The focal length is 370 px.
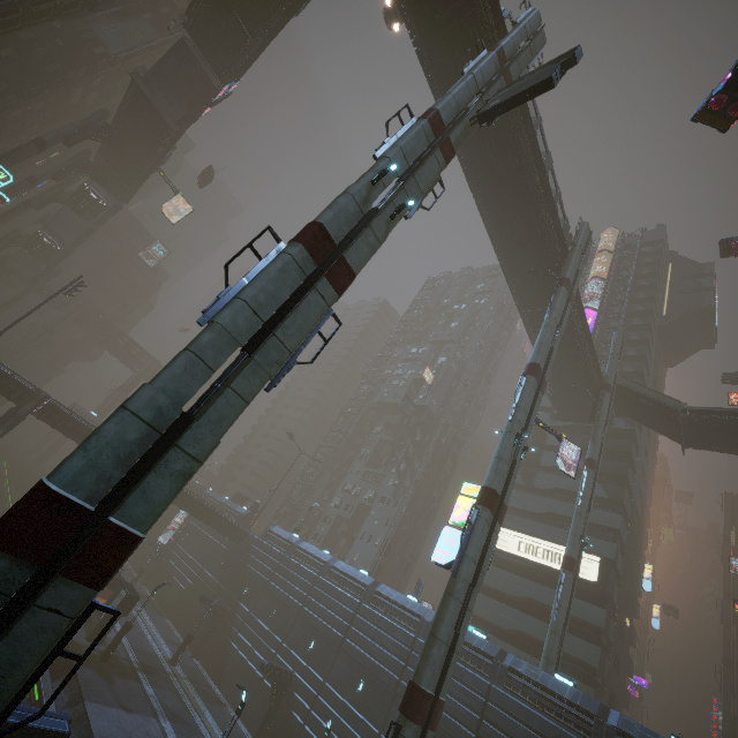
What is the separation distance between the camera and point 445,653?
15758 mm

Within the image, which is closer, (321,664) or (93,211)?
(321,664)

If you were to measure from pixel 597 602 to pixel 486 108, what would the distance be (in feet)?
134

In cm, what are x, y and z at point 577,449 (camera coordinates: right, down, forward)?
(2521, 971, 4469)

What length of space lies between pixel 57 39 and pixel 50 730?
60986 millimetres

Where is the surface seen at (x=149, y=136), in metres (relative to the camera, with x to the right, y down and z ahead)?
(-24.07, -25.46, 40.44)

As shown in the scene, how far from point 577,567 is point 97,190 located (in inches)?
2939

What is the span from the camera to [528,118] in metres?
25.8

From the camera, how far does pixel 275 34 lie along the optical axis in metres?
29.8

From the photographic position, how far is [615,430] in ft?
143

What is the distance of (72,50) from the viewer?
41.6m

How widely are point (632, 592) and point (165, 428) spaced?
2039 inches

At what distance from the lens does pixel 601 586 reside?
3362 cm

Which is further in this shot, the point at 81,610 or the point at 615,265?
the point at 615,265

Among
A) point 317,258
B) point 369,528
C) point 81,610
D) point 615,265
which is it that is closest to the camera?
point 81,610

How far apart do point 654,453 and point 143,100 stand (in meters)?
75.6

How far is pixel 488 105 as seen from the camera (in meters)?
16.9

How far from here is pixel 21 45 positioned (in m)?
38.7

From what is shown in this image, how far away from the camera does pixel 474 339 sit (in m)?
72.9

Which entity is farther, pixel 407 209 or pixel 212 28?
pixel 212 28

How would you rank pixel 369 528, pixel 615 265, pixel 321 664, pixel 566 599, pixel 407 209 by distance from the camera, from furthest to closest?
pixel 615 265 → pixel 369 528 → pixel 321 664 → pixel 566 599 → pixel 407 209

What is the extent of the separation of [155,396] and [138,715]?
27.6 m

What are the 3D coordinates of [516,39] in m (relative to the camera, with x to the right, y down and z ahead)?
(8.48, -18.99, 21.28)
